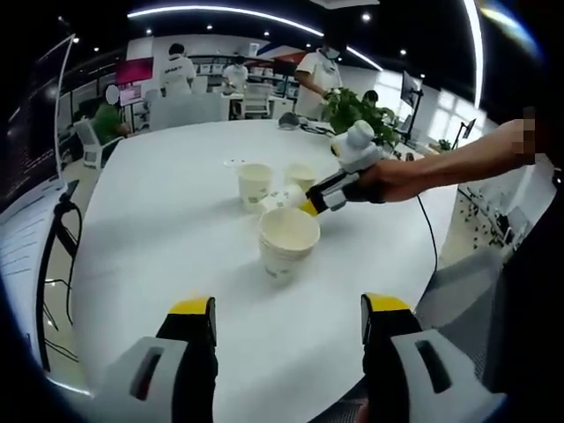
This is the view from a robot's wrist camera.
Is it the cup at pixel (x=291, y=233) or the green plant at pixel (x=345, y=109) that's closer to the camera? Looks like the cup.
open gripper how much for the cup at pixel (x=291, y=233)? Around 6.7 cm across.
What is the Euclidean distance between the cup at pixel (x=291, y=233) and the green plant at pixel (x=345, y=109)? About 71.5 cm, straight-line.
